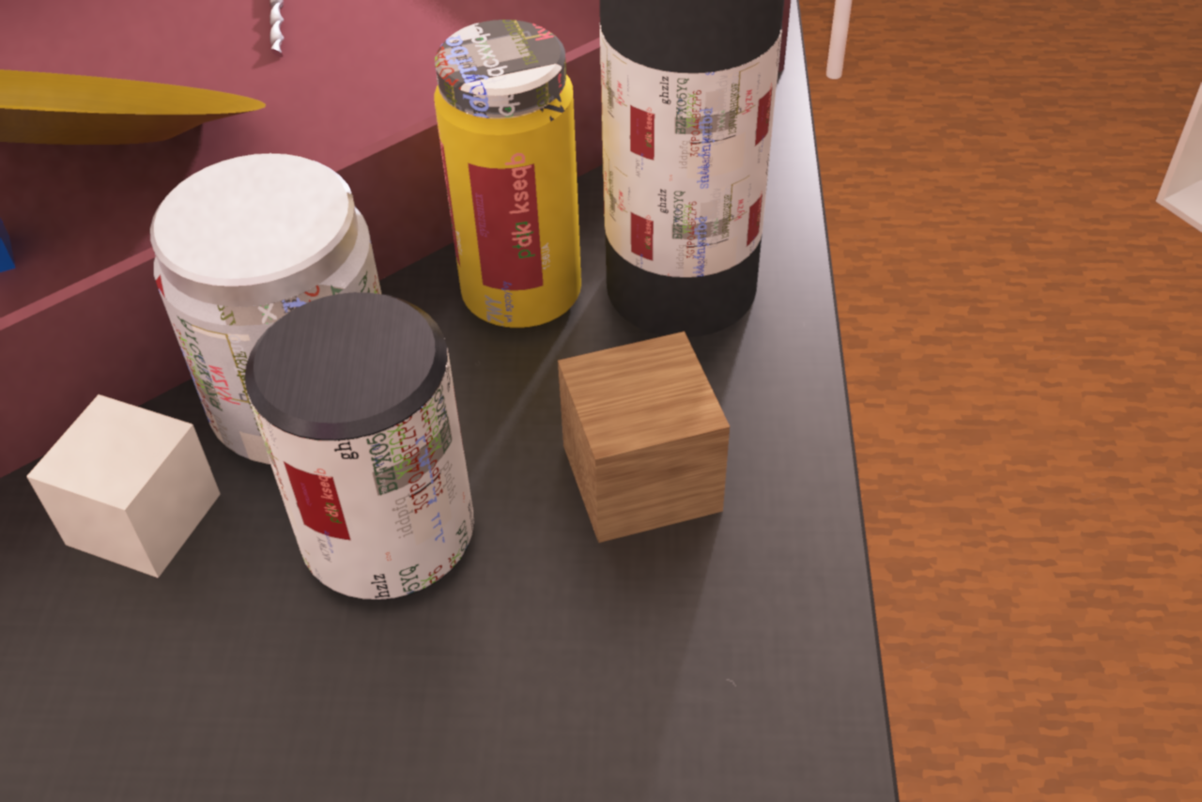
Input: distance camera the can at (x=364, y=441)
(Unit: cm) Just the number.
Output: 45.0
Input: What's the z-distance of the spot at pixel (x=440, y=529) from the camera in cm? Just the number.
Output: 50.9
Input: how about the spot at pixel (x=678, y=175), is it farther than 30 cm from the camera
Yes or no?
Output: yes
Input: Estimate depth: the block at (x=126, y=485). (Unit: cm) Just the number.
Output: 51.1
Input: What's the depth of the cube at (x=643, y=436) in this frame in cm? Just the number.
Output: 51.0
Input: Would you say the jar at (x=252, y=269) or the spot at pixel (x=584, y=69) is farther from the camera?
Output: spot at pixel (x=584, y=69)
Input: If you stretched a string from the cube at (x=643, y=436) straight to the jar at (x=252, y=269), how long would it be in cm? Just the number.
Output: 16.6
